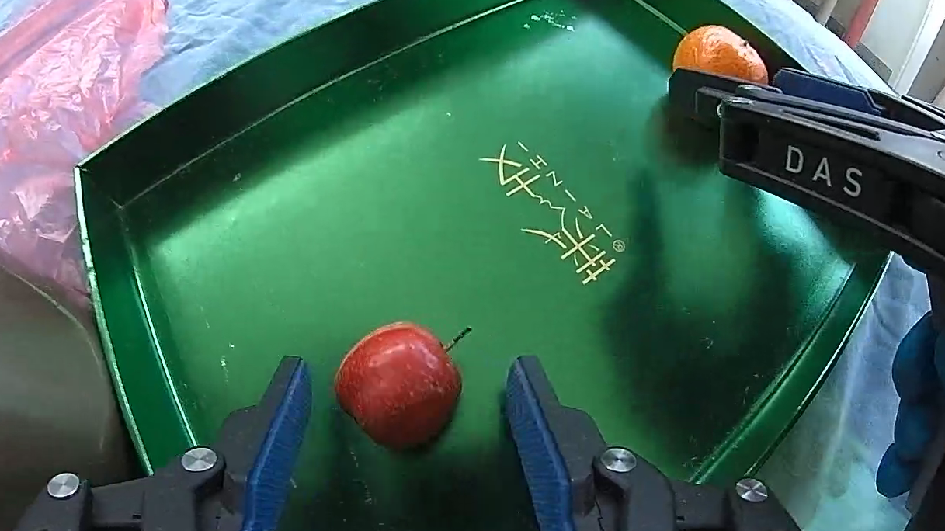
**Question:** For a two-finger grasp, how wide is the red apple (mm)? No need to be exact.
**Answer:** 33 mm

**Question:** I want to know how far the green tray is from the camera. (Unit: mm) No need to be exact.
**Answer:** 175 mm

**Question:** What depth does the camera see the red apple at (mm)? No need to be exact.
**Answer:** 117 mm

